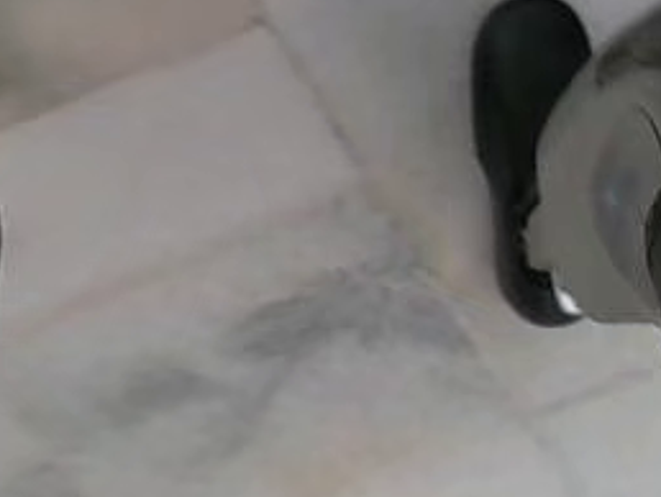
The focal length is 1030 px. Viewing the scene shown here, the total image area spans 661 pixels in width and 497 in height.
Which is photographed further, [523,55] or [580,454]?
[580,454]

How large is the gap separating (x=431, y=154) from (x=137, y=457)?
259 millimetres

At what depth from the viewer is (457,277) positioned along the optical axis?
0.608 metres

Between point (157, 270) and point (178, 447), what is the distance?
0.113m

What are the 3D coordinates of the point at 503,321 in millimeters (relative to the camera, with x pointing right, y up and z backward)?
(100, -42, -615)

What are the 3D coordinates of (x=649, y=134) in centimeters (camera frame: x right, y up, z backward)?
(8.8, 3.2, -29.0)

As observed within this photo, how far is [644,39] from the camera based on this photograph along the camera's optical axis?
0.325 meters

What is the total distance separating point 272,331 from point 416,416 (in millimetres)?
100

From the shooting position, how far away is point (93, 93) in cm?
57.7

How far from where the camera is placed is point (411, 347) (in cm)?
62.0

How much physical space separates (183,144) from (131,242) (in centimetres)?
6.7

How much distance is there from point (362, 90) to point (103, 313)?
0.667 feet

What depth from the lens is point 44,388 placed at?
629 millimetres

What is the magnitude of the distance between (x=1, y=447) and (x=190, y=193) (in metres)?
0.204

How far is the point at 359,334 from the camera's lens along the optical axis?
618 millimetres

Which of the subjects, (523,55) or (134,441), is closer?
(523,55)

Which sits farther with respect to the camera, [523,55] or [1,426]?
[1,426]

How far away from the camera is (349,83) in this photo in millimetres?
577

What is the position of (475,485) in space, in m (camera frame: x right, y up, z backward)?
(0.087, -0.142, -0.643)

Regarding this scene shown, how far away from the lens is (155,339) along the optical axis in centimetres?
62.0

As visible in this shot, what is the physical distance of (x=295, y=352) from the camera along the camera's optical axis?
62.2cm
